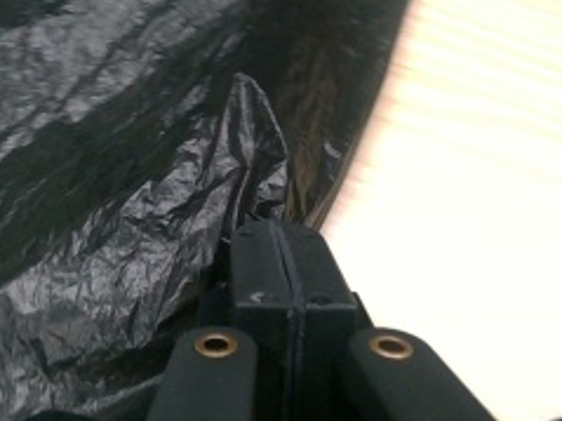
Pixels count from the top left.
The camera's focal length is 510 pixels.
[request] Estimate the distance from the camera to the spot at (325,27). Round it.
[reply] ~18cm.
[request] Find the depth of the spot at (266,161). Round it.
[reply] ~15cm.
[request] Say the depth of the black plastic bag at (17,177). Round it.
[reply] ~14cm.
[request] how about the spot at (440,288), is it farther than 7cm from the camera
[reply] Yes.
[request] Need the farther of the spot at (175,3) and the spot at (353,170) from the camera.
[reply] The spot at (175,3).
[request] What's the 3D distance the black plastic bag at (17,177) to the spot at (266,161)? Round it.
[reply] ~7cm.
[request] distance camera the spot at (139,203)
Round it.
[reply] ~13cm.
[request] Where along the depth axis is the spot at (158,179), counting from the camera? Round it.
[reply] ~14cm.
